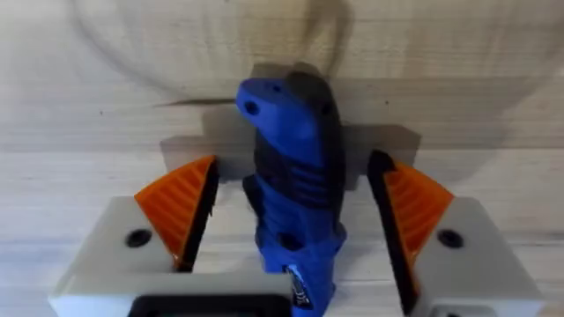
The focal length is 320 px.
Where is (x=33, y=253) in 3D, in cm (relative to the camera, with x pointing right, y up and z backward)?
(-20.2, -8.0, -25.7)

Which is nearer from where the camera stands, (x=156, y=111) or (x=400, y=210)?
(x=400, y=210)

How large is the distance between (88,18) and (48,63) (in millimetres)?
35

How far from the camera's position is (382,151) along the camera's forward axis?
183 mm

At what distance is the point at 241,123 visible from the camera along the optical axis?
18.0 centimetres

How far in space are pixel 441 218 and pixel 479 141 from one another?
3.22 inches

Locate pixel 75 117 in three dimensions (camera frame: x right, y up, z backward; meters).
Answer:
(-0.117, 0.020, -0.179)

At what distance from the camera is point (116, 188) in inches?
8.36

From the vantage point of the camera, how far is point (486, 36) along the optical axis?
0.149 meters

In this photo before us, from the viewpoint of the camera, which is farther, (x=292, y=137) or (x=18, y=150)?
(x=18, y=150)

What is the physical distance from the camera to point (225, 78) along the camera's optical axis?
0.164 m

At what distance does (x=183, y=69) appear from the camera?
161 mm

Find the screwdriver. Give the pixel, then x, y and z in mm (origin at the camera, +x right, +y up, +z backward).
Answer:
(295, 190), at (5, -20, -177)

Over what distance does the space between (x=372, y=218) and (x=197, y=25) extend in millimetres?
166

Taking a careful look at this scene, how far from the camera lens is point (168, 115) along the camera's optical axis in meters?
0.177

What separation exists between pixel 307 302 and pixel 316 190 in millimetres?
89

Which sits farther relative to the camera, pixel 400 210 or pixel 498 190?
pixel 498 190

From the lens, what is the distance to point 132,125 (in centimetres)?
18.2
